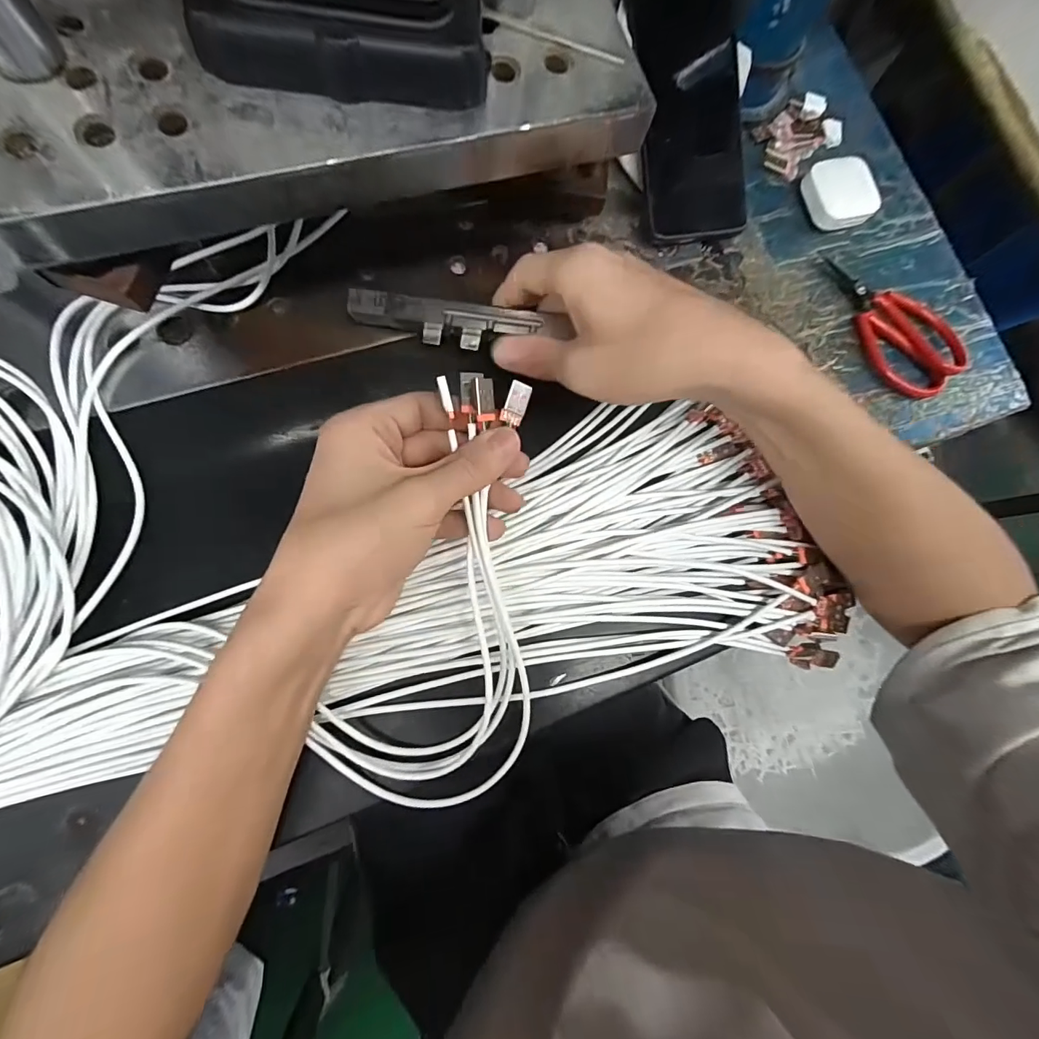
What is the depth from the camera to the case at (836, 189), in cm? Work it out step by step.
Opposite edges: (805, 207), (875, 180)
Real size parallel to the image plane: about 5.7 cm
Size in the image = sqrt((875 - 805)^2 + (207 - 180)^2) = 75 px
Focal length: about 470 px
Depth = focal length * real size / size in the image = 470 * 5.7 / 75 = 35.7 cm
